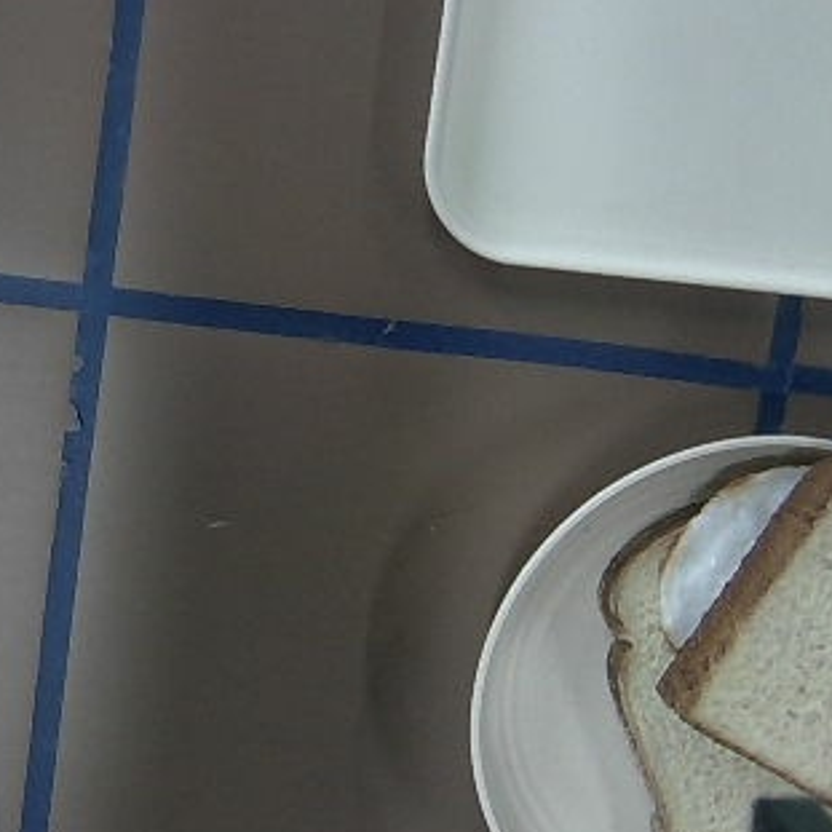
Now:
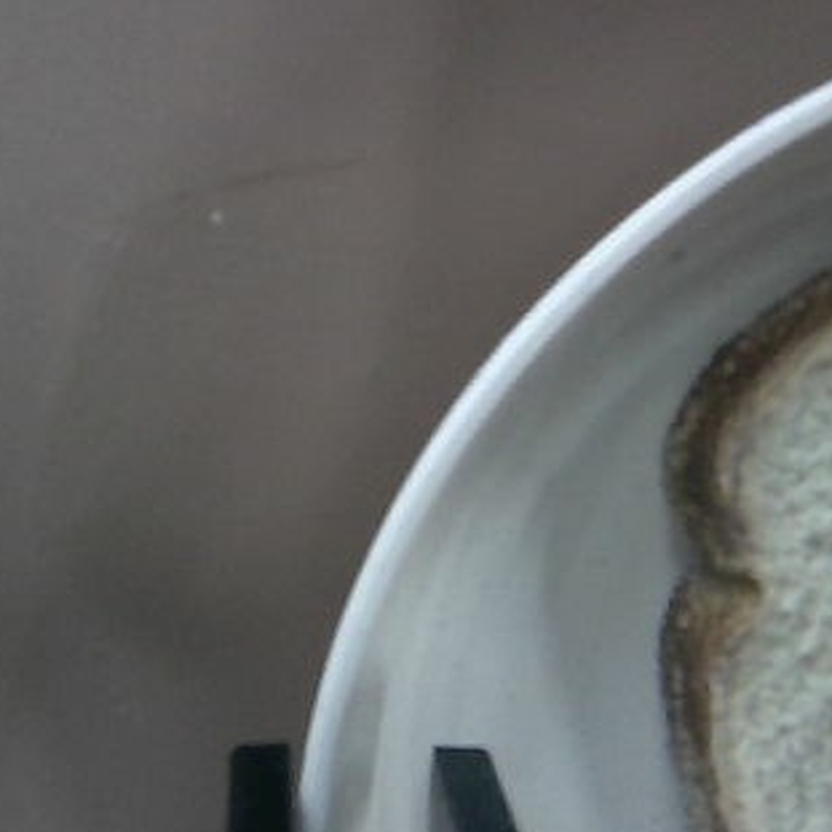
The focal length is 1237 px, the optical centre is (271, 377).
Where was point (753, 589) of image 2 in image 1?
[629, 645]
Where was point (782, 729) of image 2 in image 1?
[650, 698]
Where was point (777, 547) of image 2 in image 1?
[636, 629]
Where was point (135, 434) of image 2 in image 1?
[395, 604]
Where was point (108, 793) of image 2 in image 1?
[394, 745]
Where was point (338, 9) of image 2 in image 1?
[455, 450]
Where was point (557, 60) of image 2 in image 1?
[536, 457]
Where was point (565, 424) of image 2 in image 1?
[553, 589]
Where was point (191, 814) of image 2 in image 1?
[427, 754]
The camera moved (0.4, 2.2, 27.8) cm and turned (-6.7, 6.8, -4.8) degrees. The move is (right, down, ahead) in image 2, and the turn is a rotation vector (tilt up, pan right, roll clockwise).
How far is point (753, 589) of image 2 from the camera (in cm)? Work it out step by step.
Match in image 1: (629, 645)
Lens distortion: small
With the camera's turn undone = (629, 645) rotated by (6.7, -6.8, 4.8) degrees = (453, 513)
Parallax in x = 453 - 753 = -300 px
Pixels from centre = 453 - 271 = 182 px
Depth = (focal length * move right - pixels from centre * move ahead) / parallax = (1237 * 0.4 - 182 * 27.8) / (-300) = (494.8 - 5059.6) / (-300) = -4564.8 / (-300) = 15.2 cm
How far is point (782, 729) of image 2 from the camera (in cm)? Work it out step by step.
Match in image 1: (650, 698)
Lens distortion: small
With the camera's turn undone = (650, 698) rotated by (6.7, -6.8, 4.8) degrees = (467, 564)
Parallax in x = 467 - 782 = -315 px
Pixels from centre = 467 - 271 = 196 px
Depth = (focal length * move right - pixels from centre * move ahead) / parallax = (1237 * 0.4 - 196 * 27.8) / (-315) = (494.8 - 5448.8) / (-315) = -4954 / (-315) = 15.7 cm
